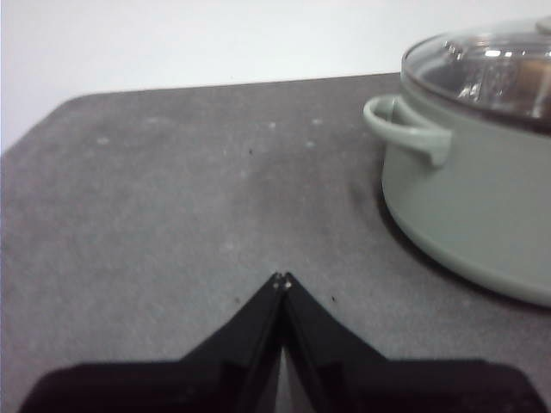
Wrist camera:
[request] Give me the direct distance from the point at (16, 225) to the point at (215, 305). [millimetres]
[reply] about 242 mm
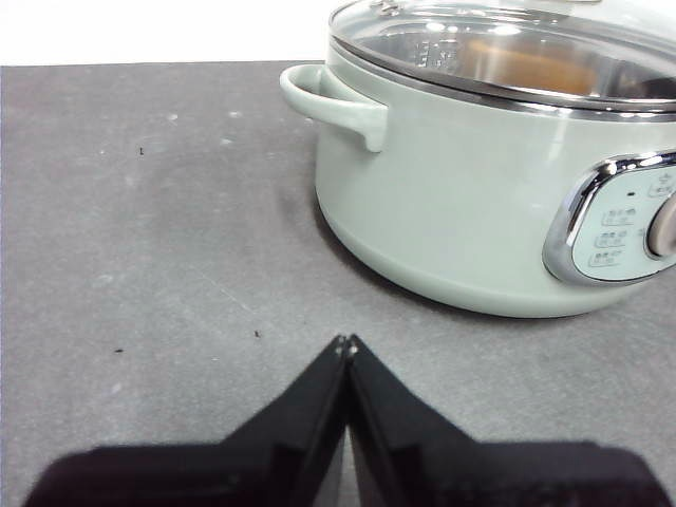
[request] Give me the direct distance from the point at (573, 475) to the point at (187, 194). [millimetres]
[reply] about 373 mm
